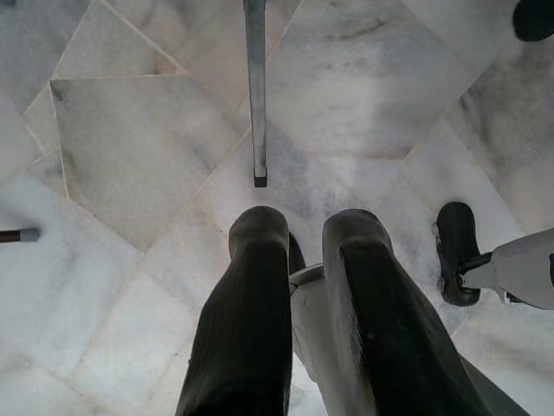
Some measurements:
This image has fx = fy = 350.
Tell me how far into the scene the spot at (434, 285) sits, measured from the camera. 64.2 cm
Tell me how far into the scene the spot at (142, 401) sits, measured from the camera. 63.8 cm
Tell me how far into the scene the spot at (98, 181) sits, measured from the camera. 60.6 cm
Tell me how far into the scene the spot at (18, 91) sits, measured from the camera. 59.0 cm
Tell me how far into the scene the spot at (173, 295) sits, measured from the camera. 62.5 cm
